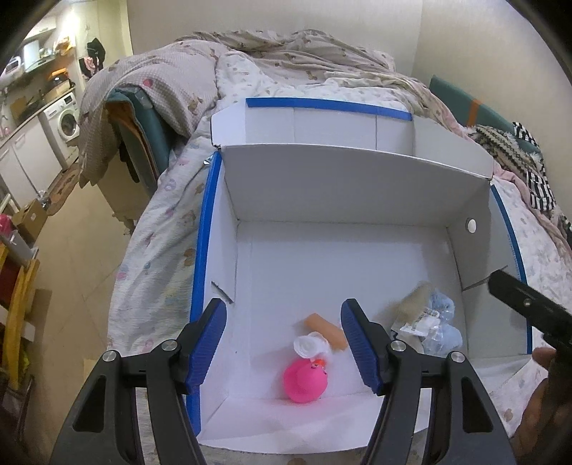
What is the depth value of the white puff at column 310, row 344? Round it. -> 17 centimeters.
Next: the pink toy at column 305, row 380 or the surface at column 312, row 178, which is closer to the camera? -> The pink toy at column 305, row 380.
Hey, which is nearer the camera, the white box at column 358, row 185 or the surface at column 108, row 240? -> The white box at column 358, row 185.
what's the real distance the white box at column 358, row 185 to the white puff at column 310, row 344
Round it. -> 16 centimeters.
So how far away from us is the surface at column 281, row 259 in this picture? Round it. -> 26 centimeters.
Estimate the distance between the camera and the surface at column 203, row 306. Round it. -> 13 centimeters.
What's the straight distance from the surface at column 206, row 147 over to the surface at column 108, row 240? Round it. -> 90 centimeters.
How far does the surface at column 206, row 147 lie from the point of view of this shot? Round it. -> 43 centimeters.
